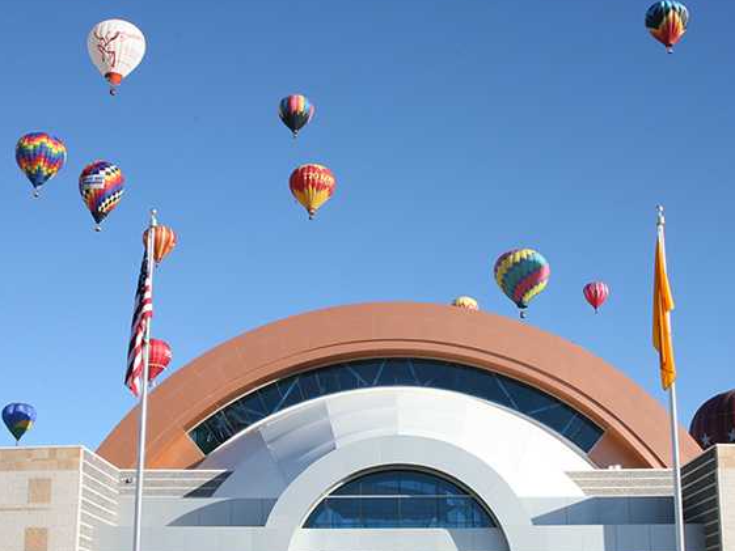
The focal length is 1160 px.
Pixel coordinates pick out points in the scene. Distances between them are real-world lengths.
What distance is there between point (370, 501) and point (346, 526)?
1.17 m

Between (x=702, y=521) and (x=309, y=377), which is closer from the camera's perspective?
(x=702, y=521)

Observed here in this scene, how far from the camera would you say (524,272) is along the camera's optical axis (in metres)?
51.2

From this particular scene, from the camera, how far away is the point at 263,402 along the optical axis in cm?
4953

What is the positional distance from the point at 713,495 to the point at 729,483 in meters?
0.75

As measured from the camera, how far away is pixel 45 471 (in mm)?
37903

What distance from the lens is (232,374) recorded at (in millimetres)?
48846

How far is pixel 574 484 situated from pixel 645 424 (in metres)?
6.09

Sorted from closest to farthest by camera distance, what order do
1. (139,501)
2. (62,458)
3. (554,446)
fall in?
(139,501) → (62,458) → (554,446)

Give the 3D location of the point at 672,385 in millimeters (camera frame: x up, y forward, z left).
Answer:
(-1902, 19823, -5269)

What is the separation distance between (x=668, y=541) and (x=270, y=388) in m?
18.6

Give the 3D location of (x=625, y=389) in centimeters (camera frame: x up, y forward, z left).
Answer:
(-481, 4845, -1087)

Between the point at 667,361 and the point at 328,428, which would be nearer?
the point at 667,361

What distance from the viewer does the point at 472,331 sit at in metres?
49.5

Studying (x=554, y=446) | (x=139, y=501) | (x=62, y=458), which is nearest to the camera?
(x=139, y=501)

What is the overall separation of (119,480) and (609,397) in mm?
20110

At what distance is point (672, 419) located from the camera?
19335 millimetres

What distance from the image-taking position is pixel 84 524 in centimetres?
3813

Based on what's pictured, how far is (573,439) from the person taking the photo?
48.2 m

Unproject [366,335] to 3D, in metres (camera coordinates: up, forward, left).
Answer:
(-2.59, 49.62, 0.05)

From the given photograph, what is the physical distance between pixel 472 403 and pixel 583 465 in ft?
16.4

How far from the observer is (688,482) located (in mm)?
40434

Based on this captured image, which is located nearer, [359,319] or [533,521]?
[533,521]
